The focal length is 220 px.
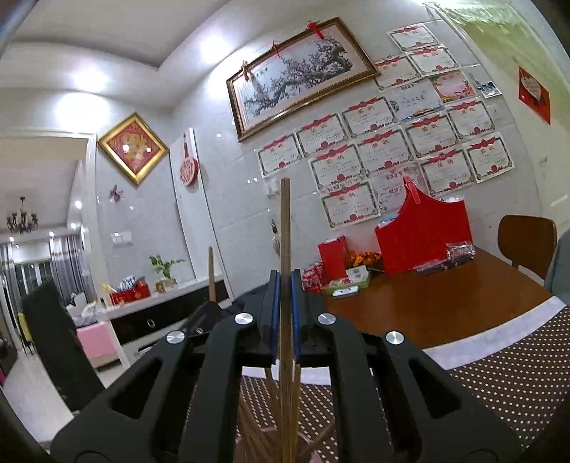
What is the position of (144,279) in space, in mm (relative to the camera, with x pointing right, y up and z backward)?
(-848, -358, -1084)

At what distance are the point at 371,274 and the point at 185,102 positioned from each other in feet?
6.54

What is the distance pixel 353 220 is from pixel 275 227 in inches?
18.00

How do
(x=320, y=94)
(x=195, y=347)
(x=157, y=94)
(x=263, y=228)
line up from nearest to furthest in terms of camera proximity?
(x=195, y=347)
(x=320, y=94)
(x=263, y=228)
(x=157, y=94)

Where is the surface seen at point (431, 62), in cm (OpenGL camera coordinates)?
(79.1, 85.3, -75.7)

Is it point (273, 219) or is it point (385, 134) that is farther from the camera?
point (273, 219)

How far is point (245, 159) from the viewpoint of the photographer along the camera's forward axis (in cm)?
135.2

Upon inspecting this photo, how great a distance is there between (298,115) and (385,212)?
71.7 centimetres

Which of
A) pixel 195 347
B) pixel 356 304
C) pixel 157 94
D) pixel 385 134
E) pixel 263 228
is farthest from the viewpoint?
pixel 157 94

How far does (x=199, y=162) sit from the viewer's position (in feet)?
5.11

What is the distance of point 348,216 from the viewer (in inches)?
42.35

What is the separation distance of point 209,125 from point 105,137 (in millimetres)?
862

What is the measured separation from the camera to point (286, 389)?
0.276ft

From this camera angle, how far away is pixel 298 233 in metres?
1.22

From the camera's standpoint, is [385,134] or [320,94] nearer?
[385,134]

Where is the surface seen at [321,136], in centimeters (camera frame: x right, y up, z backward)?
(19.1, 44.2, -110.9)

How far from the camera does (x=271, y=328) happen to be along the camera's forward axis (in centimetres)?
7.1

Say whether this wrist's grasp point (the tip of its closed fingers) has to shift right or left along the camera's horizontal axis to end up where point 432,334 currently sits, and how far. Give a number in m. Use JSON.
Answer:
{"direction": "right", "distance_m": 0.288}

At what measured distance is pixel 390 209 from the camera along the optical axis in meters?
0.97

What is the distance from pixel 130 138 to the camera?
4.466ft

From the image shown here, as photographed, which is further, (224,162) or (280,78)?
(224,162)

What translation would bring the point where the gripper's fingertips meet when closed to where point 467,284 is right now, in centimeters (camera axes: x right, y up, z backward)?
(49.0, -14.0, -29.3)

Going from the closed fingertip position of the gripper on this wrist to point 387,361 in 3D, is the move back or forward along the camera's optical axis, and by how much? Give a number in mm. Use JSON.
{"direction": "back", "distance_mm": 77}

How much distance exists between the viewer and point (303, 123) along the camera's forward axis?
1.15m

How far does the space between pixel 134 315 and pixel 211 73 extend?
185.0 cm

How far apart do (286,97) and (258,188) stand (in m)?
0.59

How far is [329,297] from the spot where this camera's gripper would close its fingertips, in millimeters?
741
